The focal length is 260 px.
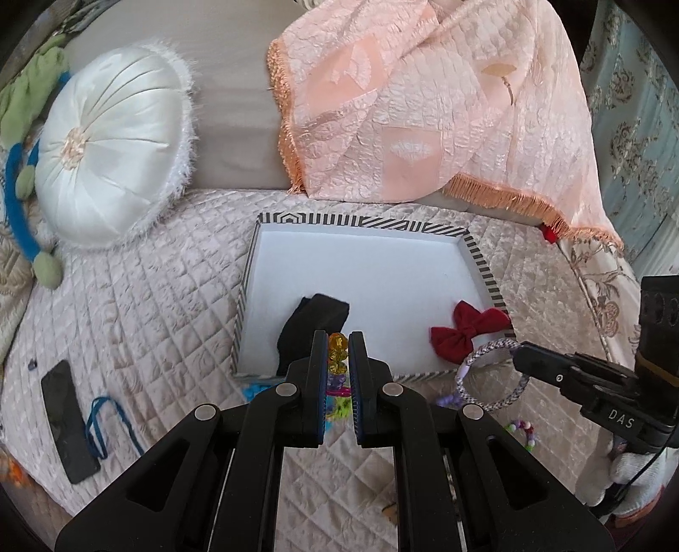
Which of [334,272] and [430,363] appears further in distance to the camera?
[334,272]

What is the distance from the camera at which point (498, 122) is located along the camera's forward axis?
13.32 inches

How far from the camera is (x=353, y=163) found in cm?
42.4

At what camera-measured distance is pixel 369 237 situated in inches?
15.38

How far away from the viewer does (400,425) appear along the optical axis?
63mm

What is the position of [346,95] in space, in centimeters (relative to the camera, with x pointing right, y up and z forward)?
(1.6, 27.8, 32.8)

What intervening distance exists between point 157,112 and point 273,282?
0.314m

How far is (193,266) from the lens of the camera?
32.8 centimetres

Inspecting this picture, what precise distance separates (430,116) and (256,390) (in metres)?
0.462

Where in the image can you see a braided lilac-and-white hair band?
(494, 374)

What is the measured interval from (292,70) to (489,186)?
412 mm

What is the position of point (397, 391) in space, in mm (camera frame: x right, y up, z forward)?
(19, -36, 76)

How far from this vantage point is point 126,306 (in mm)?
269

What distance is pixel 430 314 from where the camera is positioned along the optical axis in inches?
12.58

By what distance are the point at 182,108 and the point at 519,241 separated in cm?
67.9

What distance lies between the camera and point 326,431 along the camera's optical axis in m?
0.222

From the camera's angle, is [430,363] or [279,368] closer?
[279,368]

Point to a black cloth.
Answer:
(314, 327)

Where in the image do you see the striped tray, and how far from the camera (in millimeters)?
(479, 263), 355 millimeters

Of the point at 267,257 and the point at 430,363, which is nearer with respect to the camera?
the point at 430,363
